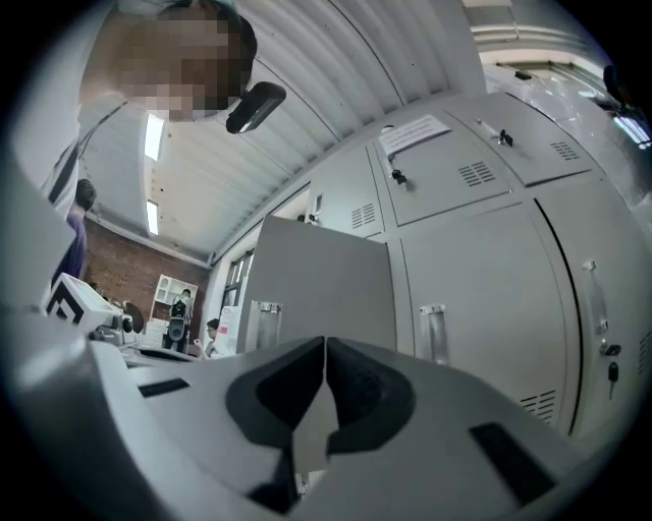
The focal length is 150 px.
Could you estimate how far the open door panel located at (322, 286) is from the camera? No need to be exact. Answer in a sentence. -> The estimated depth of the open door panel located at (322, 286) from the camera is 23 centimetres.
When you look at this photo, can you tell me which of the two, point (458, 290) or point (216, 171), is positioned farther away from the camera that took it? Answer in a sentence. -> As for point (458, 290) and point (216, 171), the farther away is point (216, 171).
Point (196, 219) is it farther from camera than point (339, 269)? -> yes
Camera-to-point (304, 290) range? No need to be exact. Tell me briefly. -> The image puts point (304, 290) at a depth of 22 centimetres.
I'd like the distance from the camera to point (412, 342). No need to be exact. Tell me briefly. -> Point (412, 342) appears at a camera distance of 22 centimetres.
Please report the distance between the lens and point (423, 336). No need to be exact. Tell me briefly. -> The distance between the lens and point (423, 336) is 22 centimetres.
